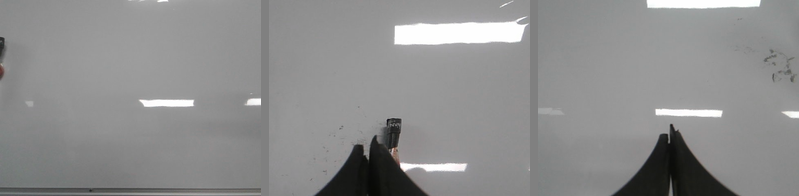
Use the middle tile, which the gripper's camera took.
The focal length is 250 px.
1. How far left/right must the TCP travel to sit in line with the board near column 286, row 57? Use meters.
left: 0.132m
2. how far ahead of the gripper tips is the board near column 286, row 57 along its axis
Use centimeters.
30.7cm
